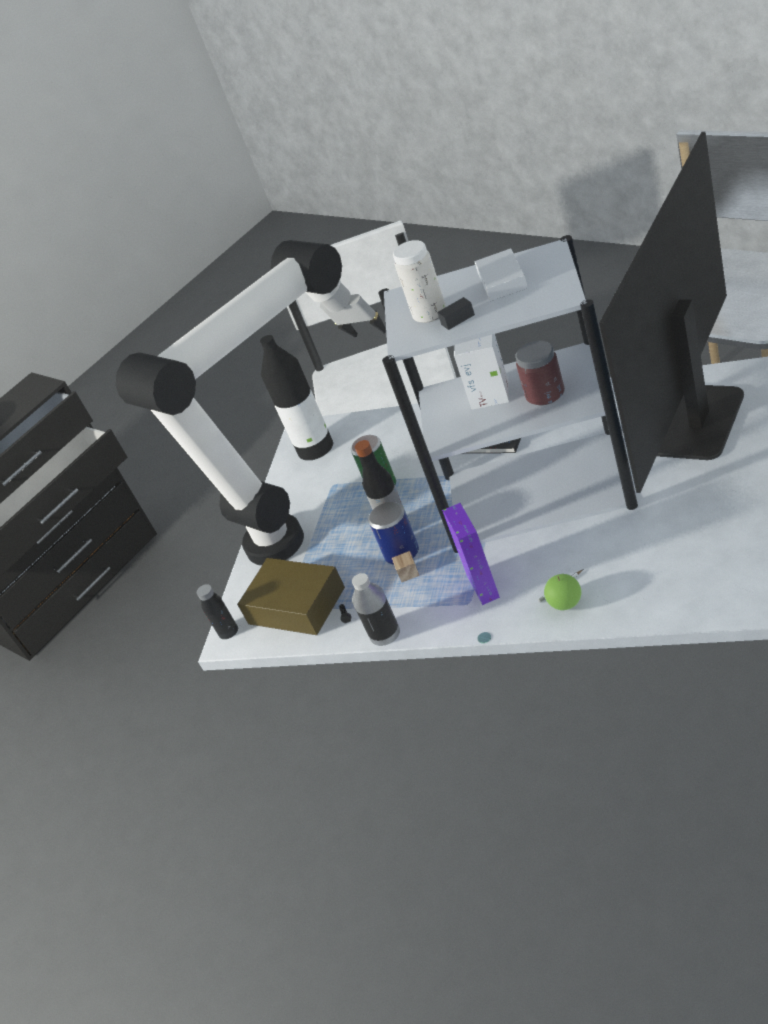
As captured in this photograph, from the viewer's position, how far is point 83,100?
4836 millimetres

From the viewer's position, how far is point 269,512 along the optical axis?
232.2 cm

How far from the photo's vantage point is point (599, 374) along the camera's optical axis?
1.982 metres

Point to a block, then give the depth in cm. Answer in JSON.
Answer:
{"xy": [456, 313], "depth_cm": 195.6}

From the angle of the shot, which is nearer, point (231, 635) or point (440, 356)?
point (231, 635)

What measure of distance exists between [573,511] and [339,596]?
0.486m

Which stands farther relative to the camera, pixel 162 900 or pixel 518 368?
pixel 162 900

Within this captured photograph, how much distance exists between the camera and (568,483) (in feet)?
7.494

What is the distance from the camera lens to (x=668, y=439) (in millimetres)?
2288

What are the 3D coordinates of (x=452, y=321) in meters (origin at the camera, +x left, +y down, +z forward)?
(-0.117, -0.326, 1.961)

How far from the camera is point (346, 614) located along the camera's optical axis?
219.1 cm

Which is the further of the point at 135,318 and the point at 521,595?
the point at 135,318

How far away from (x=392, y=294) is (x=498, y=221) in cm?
294.3

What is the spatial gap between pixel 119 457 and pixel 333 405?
2.428ft

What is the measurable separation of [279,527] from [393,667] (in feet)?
3.474

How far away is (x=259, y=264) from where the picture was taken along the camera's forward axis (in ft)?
17.707

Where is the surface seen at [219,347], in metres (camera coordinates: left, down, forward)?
(0.308, -0.308, 2.143)

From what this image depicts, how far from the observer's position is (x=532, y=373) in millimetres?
2060
